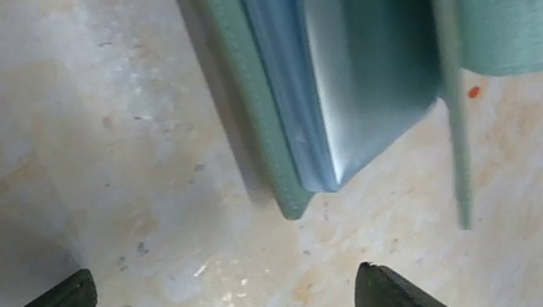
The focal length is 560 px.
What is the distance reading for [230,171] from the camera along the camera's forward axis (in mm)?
168

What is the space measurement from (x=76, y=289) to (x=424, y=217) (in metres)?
0.160

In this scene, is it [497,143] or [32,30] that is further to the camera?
[497,143]

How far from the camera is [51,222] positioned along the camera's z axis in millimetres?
136

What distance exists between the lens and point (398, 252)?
0.775 ft

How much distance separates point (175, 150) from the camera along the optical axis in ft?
0.503

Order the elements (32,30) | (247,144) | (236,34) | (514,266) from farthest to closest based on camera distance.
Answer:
(514,266)
(247,144)
(236,34)
(32,30)

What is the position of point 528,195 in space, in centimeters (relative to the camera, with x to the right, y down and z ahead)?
(13.2, 2.2, 29.3)

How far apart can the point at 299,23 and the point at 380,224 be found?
108 millimetres

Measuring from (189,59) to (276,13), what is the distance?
2.7 cm

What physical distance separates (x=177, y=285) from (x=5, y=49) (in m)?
0.085

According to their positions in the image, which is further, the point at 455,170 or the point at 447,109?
the point at 455,170

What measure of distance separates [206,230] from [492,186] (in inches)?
6.23

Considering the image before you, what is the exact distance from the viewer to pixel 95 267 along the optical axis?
148 mm

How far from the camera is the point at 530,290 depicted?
334 mm

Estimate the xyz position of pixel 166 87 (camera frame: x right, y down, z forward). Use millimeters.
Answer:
(-28, -17, 146)

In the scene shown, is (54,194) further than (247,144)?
No

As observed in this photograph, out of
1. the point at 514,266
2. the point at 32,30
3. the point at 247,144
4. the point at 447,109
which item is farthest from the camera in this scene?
the point at 514,266

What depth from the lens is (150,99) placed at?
144 millimetres

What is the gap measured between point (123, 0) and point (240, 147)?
0.180ft

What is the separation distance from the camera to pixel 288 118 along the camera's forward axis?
0.155 meters

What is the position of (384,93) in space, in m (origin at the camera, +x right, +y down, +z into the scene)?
(0.033, -0.017, 0.168)

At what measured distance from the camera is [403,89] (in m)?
0.174
